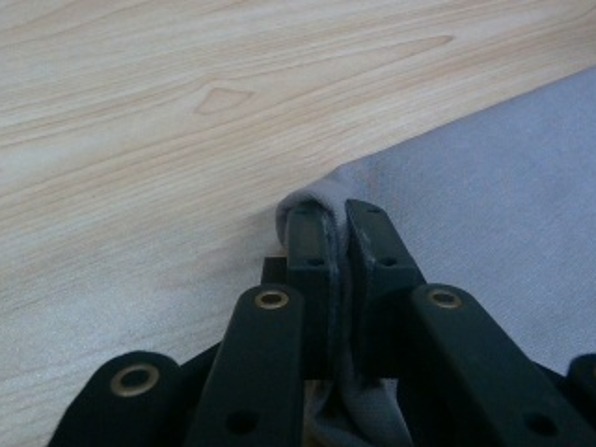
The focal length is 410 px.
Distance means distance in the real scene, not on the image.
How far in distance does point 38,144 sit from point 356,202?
0.103m

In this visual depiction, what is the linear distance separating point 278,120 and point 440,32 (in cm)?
8.7

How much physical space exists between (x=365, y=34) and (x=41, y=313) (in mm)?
153

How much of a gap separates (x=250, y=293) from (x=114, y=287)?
5.3cm

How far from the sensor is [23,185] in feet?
0.395

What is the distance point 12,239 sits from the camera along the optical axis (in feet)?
0.368

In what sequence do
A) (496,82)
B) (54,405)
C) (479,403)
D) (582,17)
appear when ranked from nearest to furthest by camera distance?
(479,403) → (54,405) → (496,82) → (582,17)

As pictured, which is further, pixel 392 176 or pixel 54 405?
pixel 392 176

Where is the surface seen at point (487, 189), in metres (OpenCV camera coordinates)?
(0.054, -0.010, 0.115)

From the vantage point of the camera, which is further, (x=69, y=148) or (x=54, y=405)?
(x=69, y=148)

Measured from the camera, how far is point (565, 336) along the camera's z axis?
93 millimetres

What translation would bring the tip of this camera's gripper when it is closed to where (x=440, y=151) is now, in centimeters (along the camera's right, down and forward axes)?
(3.5, -3.0, 1.2)

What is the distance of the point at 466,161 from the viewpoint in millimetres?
122

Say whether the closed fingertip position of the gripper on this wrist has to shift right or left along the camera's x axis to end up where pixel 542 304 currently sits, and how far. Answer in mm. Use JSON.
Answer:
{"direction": "right", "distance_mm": 49}

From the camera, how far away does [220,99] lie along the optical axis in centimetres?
14.3

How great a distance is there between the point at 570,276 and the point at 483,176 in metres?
0.035

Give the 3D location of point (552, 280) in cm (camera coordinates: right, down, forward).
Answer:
(6.3, 1.4, 9.9)

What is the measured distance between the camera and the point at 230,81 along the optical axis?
148 millimetres

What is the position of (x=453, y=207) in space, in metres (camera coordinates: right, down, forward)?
(0.042, -0.004, 0.110)

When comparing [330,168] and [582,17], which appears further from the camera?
[582,17]

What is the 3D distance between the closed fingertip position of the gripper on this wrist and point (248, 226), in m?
0.025

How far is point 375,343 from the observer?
78mm

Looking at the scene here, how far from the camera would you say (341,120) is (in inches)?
5.63

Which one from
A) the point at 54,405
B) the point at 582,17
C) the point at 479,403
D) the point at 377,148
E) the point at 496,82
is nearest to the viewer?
the point at 479,403

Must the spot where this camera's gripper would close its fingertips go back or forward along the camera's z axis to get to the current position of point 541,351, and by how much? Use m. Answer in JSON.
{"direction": "back", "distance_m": 0.022}

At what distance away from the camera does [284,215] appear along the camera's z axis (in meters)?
0.114

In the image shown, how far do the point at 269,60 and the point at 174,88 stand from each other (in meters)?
0.038
